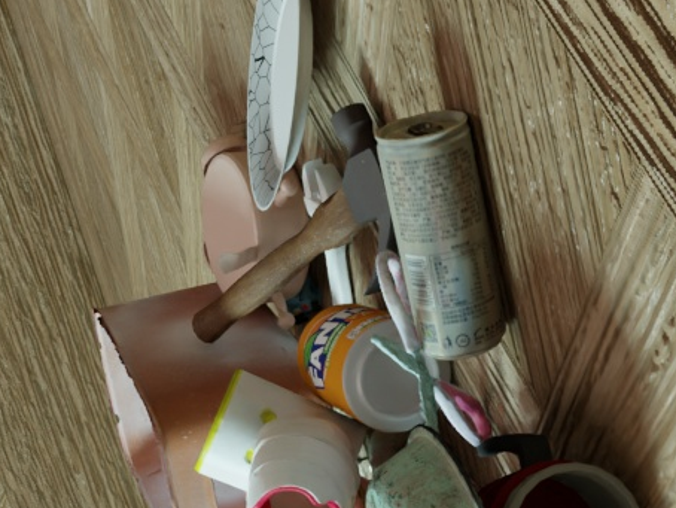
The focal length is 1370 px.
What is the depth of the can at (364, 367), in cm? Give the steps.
Endpoints: (374, 307), (374, 430)
Physical size ≈ 8.9 cm
Apparent size = 430 - 307 = 123 px
Distance from the camera = focal length * physical size / apparent size = 1370 * 8.9 / 123 = 99.1 cm
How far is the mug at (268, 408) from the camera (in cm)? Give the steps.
Endpoints: (229, 384), (343, 433)
Physical size ≈ 9.2 cm
Apparent size = sqrt((343 - 229)^2 + (433 - 384)^2) = 124 px
Distance from the camera = focal length * physical size / apparent size = 1370 * 9.2 / 124 = 101.6 cm
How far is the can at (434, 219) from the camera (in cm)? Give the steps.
Endpoints: (418, 114), (470, 355)
Physical size ≈ 14.2 cm
Apparent size = sqrt((470 - 418)^2 + (355 - 114)^2) = 247 px
Distance from the camera = focal length * physical size / apparent size = 1370 * 14.2 / 247 = 78.8 cm
